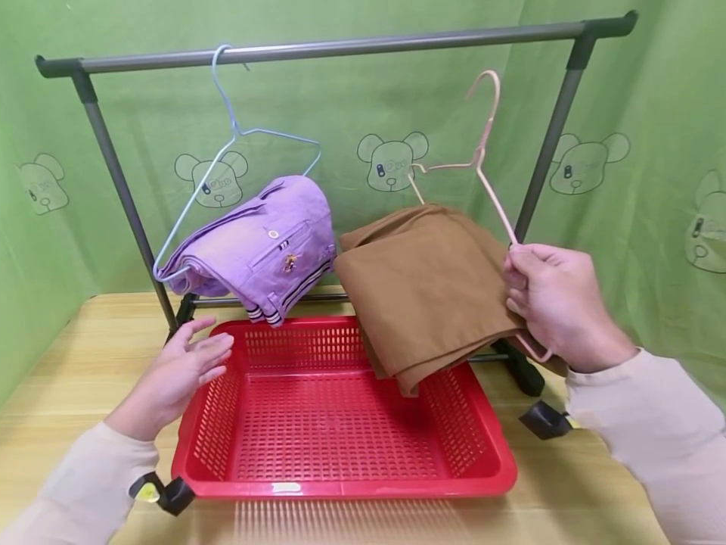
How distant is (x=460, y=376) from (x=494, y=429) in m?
0.078

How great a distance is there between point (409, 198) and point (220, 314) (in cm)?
44.1

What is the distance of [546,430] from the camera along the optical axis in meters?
0.330

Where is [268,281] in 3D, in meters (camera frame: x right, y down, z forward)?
(-0.124, 0.013, 0.465)

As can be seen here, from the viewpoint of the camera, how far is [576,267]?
0.334m

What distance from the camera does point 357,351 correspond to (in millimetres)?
594

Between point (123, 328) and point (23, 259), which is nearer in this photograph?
point (23, 259)

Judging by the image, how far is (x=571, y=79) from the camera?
1.511ft

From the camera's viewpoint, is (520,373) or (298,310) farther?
(298,310)

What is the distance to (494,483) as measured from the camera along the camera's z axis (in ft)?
1.240

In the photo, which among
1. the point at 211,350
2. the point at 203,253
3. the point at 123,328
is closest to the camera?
the point at 211,350

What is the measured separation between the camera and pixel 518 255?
0.353 metres

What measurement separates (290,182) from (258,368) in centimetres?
33.3

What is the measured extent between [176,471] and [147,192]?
0.495m

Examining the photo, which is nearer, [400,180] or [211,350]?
[211,350]

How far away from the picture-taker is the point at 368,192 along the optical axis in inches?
27.07

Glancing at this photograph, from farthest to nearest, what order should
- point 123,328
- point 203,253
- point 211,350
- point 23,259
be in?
point 123,328 > point 23,259 > point 203,253 > point 211,350

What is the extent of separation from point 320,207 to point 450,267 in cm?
23.3

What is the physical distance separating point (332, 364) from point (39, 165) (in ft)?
2.032

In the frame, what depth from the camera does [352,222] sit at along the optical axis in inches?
28.91

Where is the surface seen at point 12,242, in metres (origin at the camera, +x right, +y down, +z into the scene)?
(-0.495, -0.047, 0.437)

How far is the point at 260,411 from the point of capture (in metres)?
0.519

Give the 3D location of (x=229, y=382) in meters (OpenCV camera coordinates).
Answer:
(-0.194, 0.179, 0.512)
